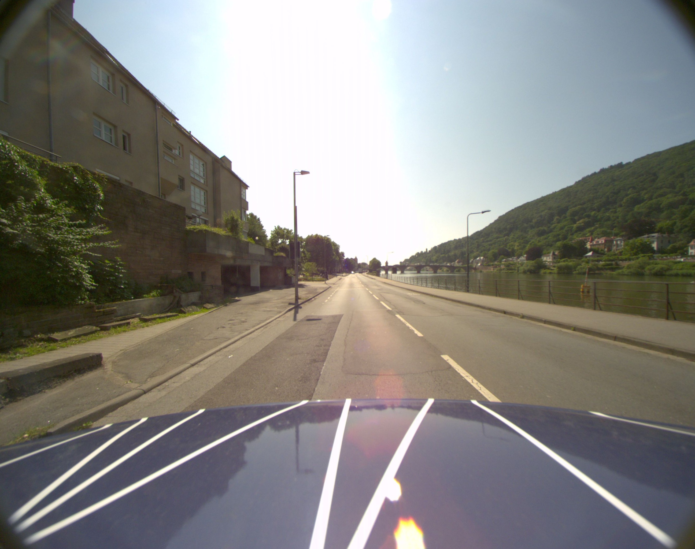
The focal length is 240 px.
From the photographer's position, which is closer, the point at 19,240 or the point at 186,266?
the point at 19,240

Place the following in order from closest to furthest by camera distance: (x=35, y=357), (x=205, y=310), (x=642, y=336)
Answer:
1. (x=35, y=357)
2. (x=642, y=336)
3. (x=205, y=310)

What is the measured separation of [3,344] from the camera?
5107mm

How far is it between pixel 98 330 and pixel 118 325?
0.77m

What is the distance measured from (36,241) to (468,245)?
22.4 m

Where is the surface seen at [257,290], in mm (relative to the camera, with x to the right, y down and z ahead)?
(-8754, 1279, 23312)

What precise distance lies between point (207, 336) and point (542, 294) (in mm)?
13693

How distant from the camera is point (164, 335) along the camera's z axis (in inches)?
278

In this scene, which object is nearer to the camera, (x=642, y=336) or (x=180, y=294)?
(x=642, y=336)

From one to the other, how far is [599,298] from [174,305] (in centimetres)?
1641

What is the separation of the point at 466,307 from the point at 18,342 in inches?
627

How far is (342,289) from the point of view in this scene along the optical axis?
27.8 metres

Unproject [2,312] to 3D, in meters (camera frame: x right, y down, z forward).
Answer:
(-7.82, 0.80, 5.52)

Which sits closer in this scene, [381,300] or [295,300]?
[295,300]

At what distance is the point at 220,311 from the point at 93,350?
610 centimetres

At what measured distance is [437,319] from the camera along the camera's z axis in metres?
9.68

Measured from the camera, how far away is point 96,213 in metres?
8.18

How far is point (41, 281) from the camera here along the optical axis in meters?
5.68

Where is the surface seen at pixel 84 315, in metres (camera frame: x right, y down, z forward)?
(-7.56, 1.10, 6.98)

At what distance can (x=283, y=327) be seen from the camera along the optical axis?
8.44 metres

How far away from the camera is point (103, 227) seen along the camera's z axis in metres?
8.57

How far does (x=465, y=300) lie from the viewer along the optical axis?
1684cm

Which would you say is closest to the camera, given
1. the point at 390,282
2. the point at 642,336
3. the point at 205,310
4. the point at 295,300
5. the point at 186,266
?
the point at 642,336
